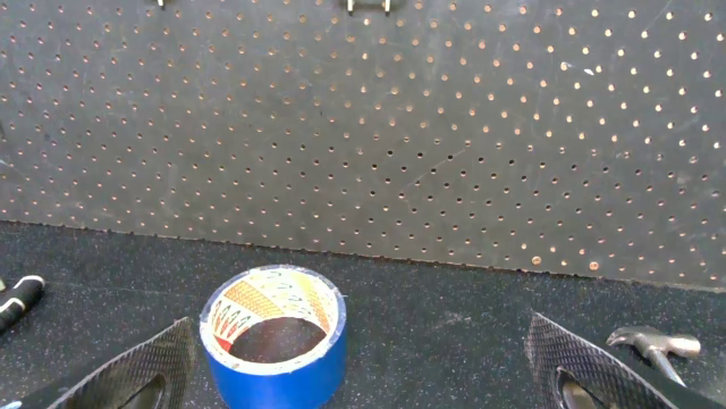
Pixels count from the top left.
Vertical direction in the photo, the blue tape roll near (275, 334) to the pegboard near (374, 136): up.
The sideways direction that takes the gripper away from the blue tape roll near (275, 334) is right.
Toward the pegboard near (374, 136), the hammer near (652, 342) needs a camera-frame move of 0.20 m left, 0.16 m up and 0.05 m forward.
